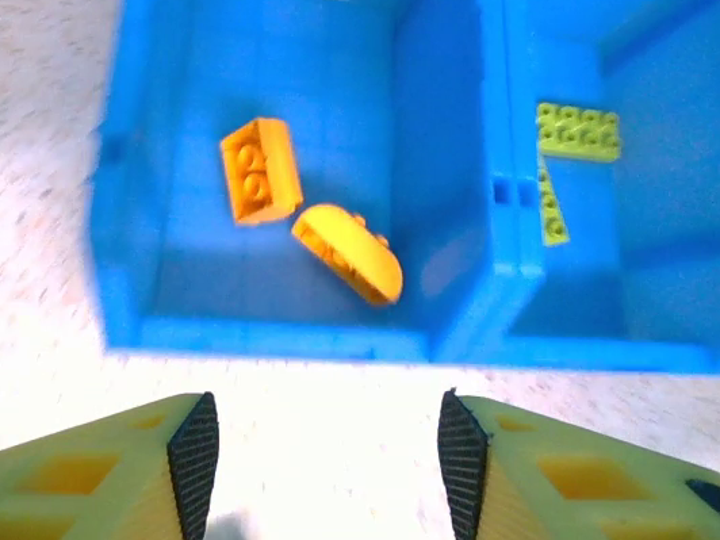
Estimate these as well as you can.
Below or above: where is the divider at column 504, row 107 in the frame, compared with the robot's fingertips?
above
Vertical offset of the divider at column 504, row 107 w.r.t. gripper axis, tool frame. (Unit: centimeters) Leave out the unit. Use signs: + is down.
-2.0
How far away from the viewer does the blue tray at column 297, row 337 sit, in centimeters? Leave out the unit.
23.0
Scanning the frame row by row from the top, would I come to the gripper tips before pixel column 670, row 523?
yes
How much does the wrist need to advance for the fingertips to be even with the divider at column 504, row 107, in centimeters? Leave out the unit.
14.3
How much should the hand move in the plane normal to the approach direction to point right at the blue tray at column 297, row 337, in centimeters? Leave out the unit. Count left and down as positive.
(1.4, 7.4)
